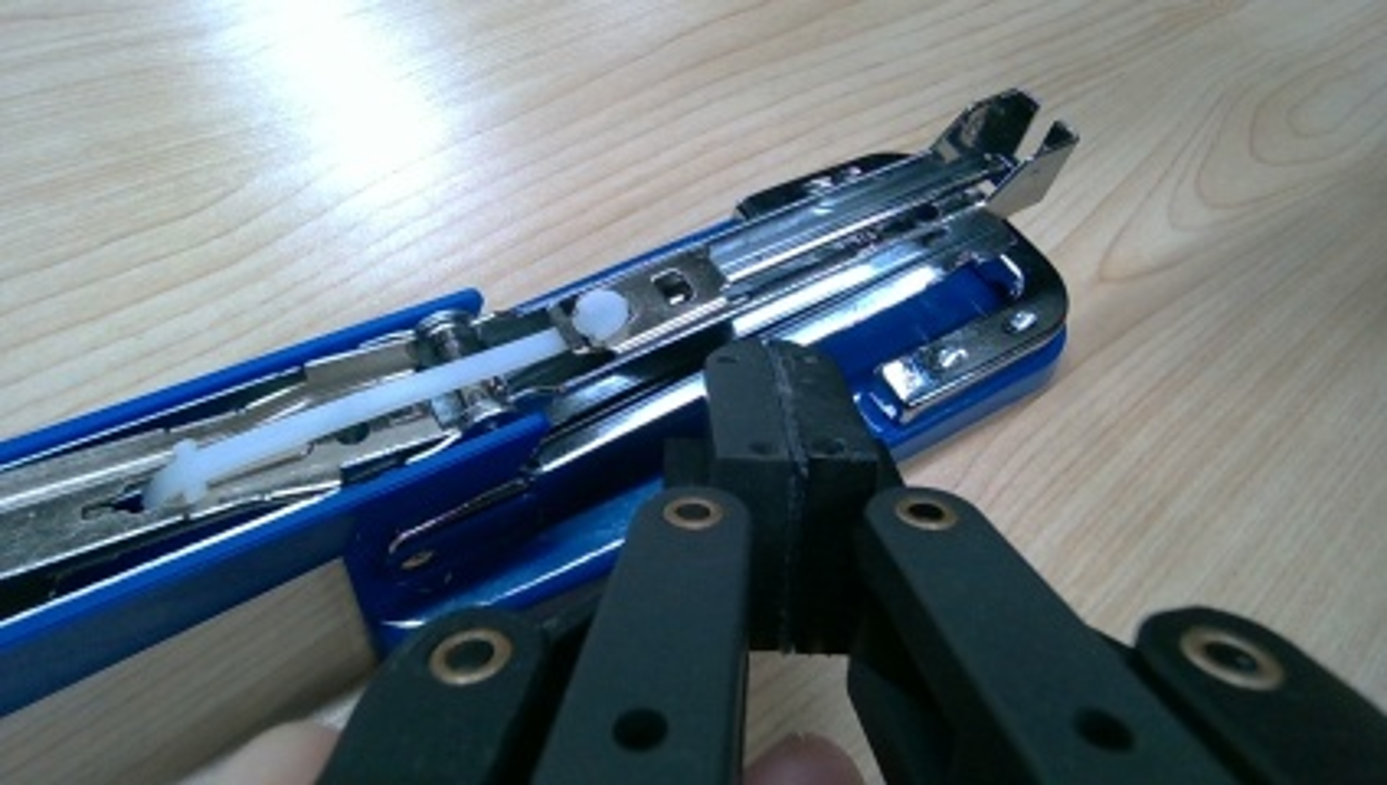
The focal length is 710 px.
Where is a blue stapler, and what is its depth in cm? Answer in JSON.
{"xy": [426, 449], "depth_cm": 8.6}
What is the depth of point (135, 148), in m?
0.156
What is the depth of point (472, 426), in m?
0.088
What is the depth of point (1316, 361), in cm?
14.8
